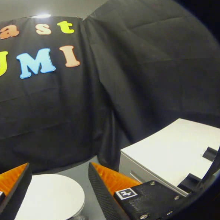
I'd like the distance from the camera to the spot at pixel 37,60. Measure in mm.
1000 mm
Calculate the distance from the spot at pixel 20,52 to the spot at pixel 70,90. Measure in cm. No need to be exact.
74 cm
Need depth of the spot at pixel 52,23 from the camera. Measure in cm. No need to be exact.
109 cm
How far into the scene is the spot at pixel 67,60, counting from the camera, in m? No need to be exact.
1.17 m
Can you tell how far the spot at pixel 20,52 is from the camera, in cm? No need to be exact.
89 cm
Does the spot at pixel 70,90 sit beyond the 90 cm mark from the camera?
yes
